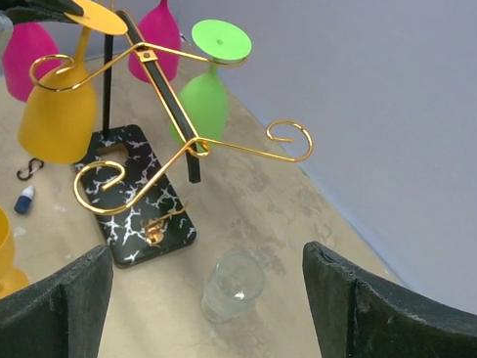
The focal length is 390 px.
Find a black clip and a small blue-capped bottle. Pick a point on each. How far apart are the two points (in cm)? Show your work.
Black clip: pixel (22, 175), depth ≈ 63.5 cm
Small blue-capped bottle: pixel (22, 204), depth ≈ 59.1 cm
Difference across the image ≈ 5.3 cm
Depth difference = 63.5 − 59.1 = 4.4 cm
Total distance = √(difference across the image² + depth difference²) = √(5.3² + 4.4²) = 6.9 cm
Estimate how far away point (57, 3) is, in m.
0.338
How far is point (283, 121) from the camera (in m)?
0.763
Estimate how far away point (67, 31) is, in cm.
80.3
